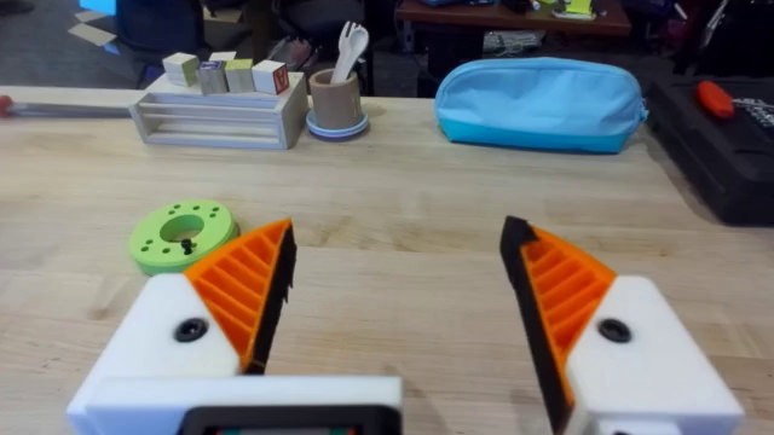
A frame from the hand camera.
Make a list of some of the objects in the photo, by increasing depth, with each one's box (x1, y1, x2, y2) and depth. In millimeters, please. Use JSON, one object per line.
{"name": "black tool case", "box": [647, 80, 774, 225], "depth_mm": 411}
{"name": "green plastic ring", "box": [129, 199, 238, 276], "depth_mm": 412}
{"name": "orange handled tool", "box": [697, 81, 774, 118], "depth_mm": 479}
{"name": "blue pencil case", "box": [435, 58, 647, 153], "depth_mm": 502}
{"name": "wooden letter block", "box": [253, 60, 289, 94], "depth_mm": 516}
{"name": "wooden letter block", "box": [198, 62, 229, 95], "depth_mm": 518}
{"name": "wooden letter block", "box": [225, 59, 255, 93], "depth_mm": 522}
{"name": "wooden cup", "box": [310, 69, 363, 129], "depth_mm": 527}
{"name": "wooden letter block", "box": [162, 53, 198, 87], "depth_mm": 533}
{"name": "wooden box", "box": [129, 72, 308, 149], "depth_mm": 534}
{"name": "orange handled tool", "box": [0, 95, 129, 117], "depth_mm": 592}
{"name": "black office chair", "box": [115, 0, 249, 88], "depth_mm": 1831}

